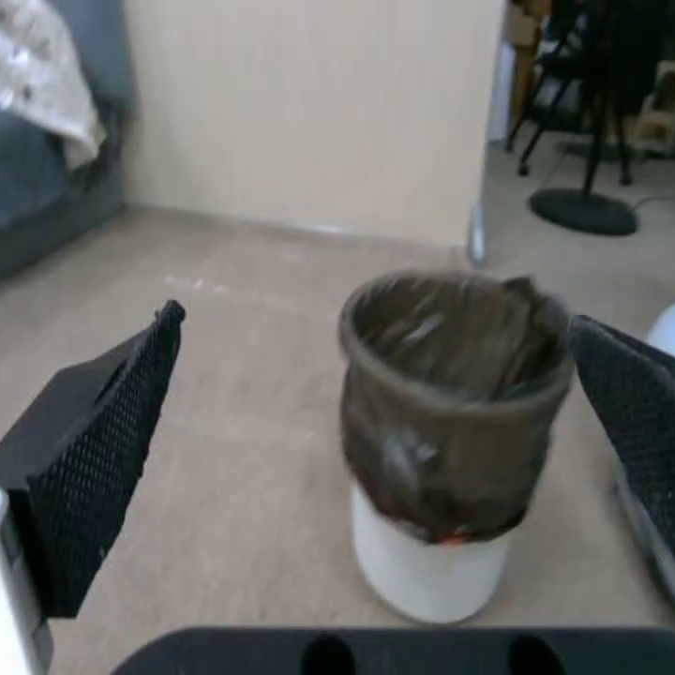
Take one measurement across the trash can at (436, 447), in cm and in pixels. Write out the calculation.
True size ≈ 20.6 cm
Edge pixels: (343, 447), (547, 447)
Size in pixels = 547 − 343 = 204 px
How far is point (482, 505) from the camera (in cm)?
44.3
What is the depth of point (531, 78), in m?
3.269
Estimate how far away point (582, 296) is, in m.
1.262
